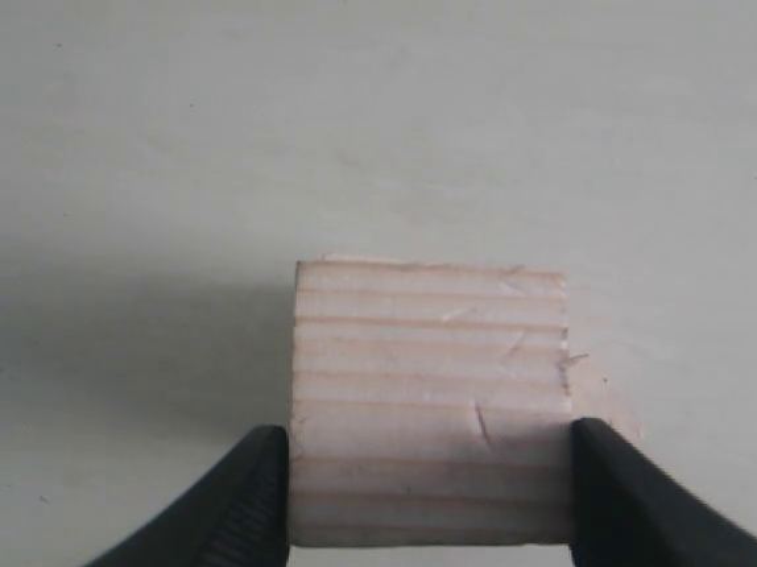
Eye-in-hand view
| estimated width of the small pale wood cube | 0.046 m |
